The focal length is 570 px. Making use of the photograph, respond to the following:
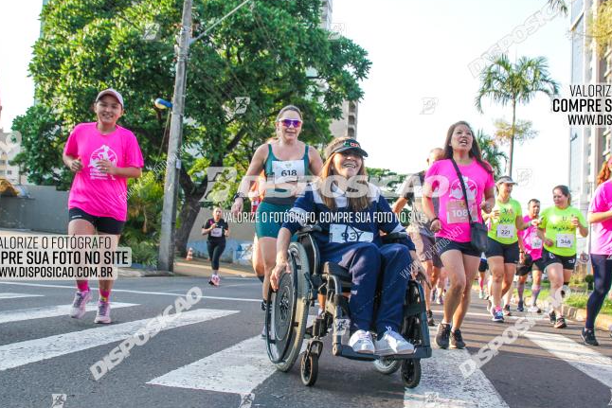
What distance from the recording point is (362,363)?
4.45 m

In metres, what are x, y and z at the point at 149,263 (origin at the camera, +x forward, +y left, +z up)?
(18.72, 5.03, -1.92)

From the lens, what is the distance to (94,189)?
537 centimetres

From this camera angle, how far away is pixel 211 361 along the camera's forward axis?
4.06 m

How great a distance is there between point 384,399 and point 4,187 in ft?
105

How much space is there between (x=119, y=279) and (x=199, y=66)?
1001 cm

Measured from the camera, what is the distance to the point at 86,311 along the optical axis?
6363mm

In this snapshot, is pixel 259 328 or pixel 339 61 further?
pixel 339 61

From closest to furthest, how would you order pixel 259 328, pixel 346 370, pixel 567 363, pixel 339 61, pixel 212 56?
pixel 346 370 → pixel 567 363 → pixel 259 328 → pixel 212 56 → pixel 339 61

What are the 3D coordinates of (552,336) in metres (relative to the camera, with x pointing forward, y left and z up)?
(7.08, -3.11, -1.67)

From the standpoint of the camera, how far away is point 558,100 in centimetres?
1410

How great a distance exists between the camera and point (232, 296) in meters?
10.2

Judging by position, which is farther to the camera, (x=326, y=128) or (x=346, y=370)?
(x=326, y=128)

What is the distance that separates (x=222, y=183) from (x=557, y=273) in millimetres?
17748

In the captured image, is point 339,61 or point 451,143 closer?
point 451,143

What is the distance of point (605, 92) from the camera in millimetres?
16757

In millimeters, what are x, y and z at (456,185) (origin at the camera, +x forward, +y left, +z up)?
(5437, -1441, 182)

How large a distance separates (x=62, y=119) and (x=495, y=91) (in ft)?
70.9

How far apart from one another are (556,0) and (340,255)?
49.9 feet

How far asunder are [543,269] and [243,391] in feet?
29.2

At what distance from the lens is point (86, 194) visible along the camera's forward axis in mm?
5376

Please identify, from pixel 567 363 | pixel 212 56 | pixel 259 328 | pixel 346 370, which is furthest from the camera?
pixel 212 56

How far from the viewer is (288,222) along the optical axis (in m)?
3.98
